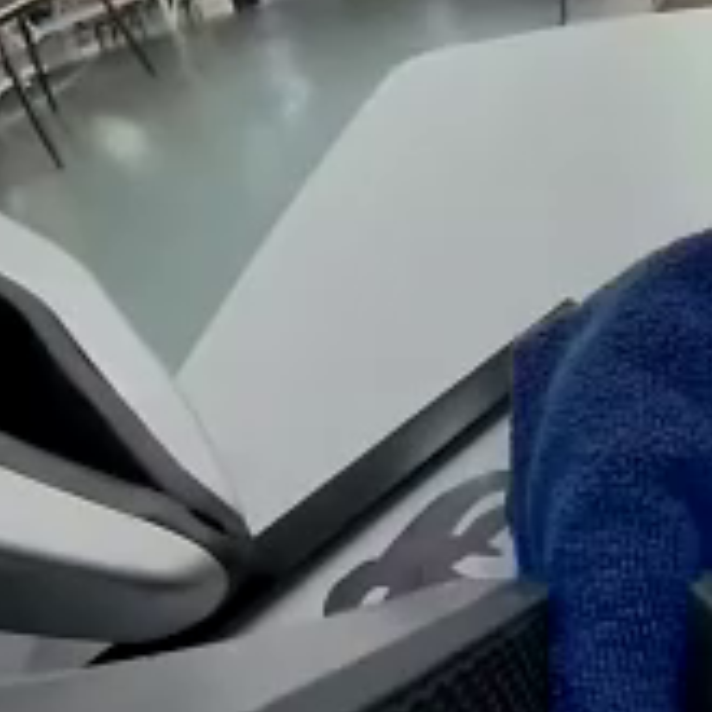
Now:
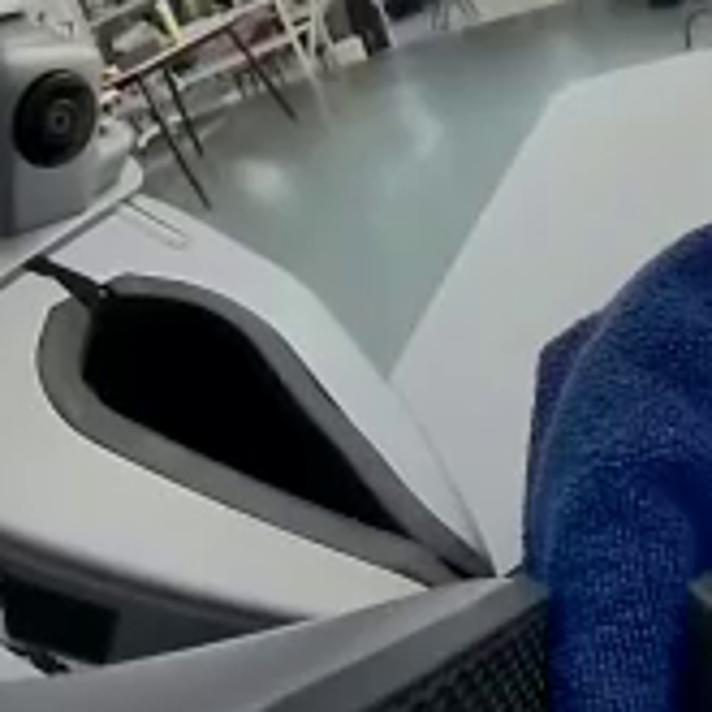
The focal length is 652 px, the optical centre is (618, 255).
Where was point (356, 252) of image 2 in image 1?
[214, 218]
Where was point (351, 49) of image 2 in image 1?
[219, 3]
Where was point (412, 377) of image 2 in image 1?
[213, 349]
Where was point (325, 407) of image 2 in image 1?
[94, 377]
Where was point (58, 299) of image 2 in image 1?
out of view
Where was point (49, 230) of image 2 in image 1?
out of view
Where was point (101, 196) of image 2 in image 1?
out of view
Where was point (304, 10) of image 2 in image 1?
out of view
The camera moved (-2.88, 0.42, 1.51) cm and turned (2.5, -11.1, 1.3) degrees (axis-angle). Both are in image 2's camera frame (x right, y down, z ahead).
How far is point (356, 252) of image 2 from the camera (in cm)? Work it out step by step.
Match in image 1: (214, 218)
Lens distortion: too large to triangulate
Depth ≈ 224.1 cm
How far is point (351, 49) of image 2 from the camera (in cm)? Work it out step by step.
Match in image 1: (219, 3)
Lens distortion: too large to triangulate
Depth ≈ 472.3 cm
